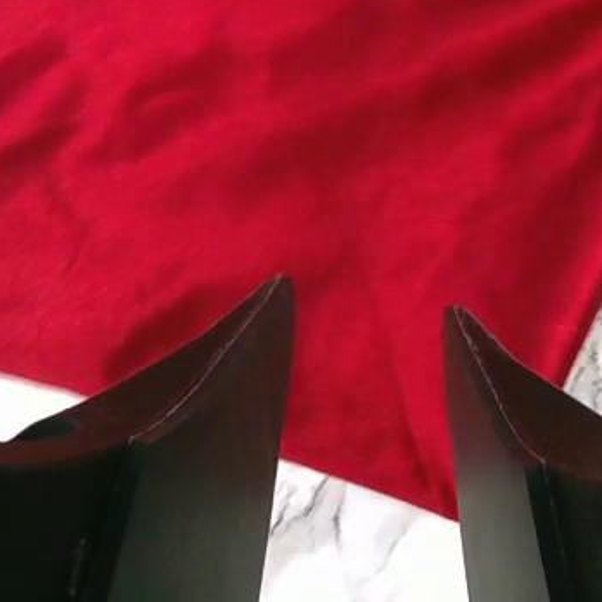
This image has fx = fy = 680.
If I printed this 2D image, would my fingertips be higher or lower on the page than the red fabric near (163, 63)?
lower
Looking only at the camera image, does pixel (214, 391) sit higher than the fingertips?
no
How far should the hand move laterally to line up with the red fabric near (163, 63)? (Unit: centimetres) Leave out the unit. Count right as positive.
-5.9
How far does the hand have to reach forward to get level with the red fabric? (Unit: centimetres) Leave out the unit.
8.2
